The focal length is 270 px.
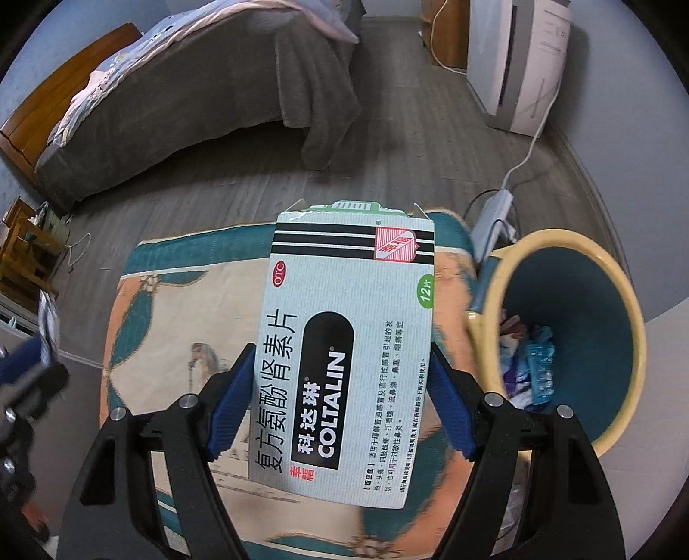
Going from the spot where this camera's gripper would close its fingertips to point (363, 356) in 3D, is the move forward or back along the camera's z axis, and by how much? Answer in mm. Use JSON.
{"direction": "back", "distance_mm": 34}

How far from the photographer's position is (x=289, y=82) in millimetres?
471

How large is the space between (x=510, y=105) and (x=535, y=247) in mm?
755

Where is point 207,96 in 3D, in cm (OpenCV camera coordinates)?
(-36.6, -50.7, 52.5)

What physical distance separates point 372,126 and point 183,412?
90.3 centimetres

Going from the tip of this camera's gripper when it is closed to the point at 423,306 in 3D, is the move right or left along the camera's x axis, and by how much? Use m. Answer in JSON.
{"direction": "right", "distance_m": 0.030}

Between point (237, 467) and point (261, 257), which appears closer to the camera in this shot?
point (237, 467)

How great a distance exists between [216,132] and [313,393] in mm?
809

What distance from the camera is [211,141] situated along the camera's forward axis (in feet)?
2.893

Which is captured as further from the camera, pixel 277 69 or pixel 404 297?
pixel 277 69

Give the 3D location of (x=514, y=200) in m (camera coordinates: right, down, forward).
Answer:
(0.458, -0.213, 0.566)

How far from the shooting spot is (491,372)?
185mm

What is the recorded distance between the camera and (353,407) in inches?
3.60

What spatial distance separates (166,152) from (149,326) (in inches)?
29.54

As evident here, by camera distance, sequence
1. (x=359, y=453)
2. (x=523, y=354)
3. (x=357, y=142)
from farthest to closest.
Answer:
(x=357, y=142) > (x=523, y=354) > (x=359, y=453)

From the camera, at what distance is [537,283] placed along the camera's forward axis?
285 mm

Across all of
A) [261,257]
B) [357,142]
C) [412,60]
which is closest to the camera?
[261,257]

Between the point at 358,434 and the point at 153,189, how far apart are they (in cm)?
114.8

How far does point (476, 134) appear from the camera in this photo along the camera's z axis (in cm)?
69.6

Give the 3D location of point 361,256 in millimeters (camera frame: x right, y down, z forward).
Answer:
(8, -10, 105)

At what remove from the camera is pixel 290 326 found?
10.2 cm

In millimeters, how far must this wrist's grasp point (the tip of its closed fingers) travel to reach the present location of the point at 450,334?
146

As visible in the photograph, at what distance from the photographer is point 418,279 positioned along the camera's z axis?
100mm

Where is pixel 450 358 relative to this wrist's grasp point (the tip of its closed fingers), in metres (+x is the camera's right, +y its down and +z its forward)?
(0.099, 0.034, 0.093)

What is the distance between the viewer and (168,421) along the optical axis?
6.1 centimetres

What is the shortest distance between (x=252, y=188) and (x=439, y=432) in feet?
2.424

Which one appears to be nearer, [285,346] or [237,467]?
[285,346]
